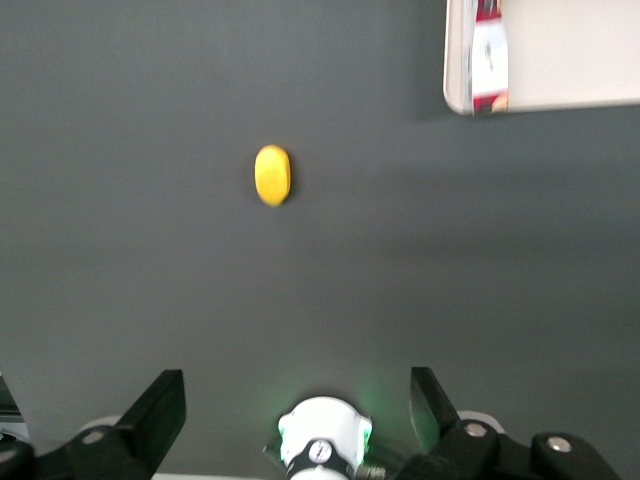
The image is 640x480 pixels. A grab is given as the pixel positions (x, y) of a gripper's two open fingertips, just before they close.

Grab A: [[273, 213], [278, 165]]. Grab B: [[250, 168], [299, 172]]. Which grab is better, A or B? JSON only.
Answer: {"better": "B", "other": "finger_hits_object"}

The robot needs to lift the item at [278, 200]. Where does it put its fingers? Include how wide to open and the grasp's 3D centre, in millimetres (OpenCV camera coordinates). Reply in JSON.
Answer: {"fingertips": [[252, 174], [297, 176]], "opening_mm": 69, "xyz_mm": [-71, -104, 578]}

